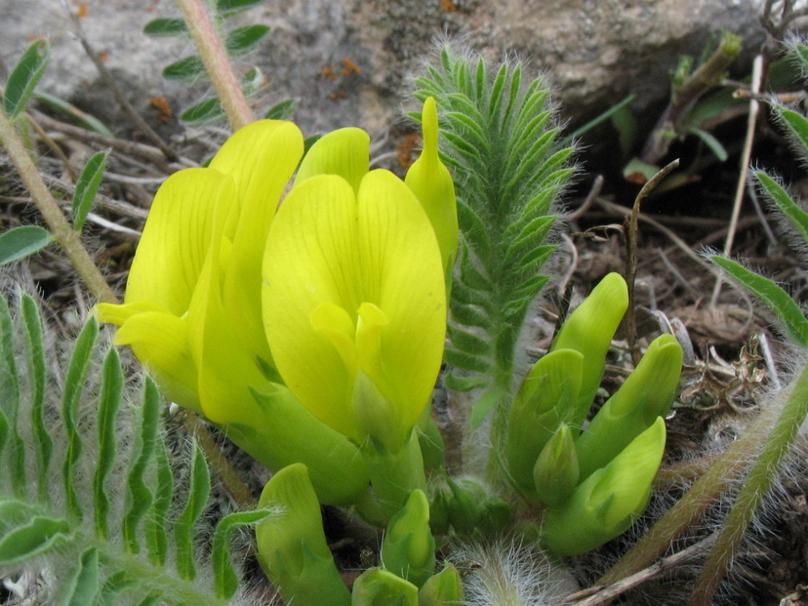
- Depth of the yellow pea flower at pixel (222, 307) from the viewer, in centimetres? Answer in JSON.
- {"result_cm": 10.0}
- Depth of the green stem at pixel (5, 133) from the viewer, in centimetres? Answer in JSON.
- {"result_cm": 12.4}
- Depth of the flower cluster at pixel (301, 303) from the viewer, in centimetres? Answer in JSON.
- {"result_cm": 9.3}
